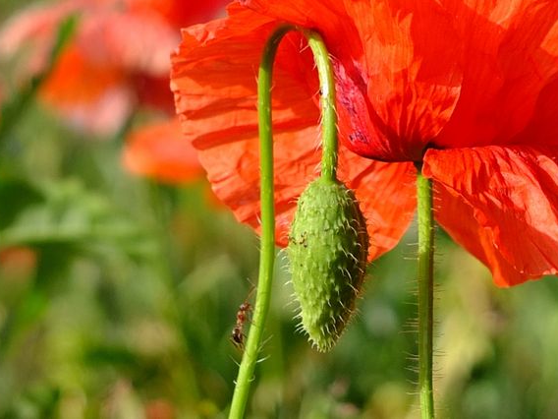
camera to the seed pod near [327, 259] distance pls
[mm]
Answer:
That's 218 mm.
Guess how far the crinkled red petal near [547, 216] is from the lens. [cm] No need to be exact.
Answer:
Around 23 cm.
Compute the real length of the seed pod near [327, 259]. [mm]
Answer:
19 mm, roughly.
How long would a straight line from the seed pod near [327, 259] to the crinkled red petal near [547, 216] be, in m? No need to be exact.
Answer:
0.03 m
